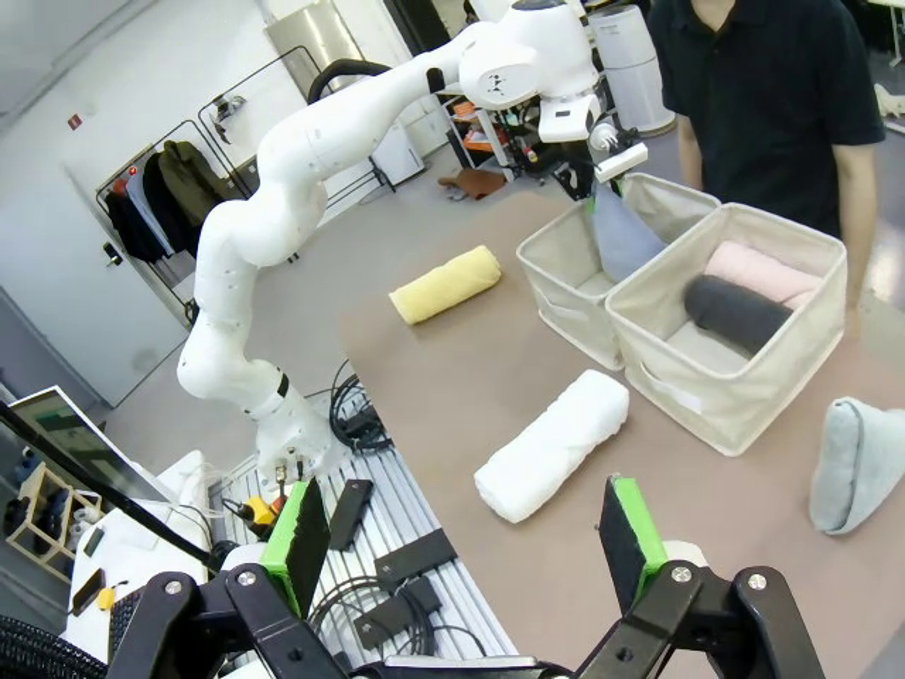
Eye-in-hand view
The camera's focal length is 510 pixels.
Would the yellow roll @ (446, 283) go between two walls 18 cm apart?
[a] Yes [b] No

[a] Yes

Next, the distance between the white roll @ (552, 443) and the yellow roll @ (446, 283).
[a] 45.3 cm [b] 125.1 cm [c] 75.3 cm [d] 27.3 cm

[a] 45.3 cm

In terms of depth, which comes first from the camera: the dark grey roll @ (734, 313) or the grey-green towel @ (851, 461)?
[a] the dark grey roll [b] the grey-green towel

[b] the grey-green towel

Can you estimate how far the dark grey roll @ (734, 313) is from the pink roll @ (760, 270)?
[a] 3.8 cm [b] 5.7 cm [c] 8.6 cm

[c] 8.6 cm

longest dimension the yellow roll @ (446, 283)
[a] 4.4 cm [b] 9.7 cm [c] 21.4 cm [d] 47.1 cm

[c] 21.4 cm

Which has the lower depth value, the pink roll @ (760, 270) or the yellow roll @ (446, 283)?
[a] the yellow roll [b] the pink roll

[b] the pink roll

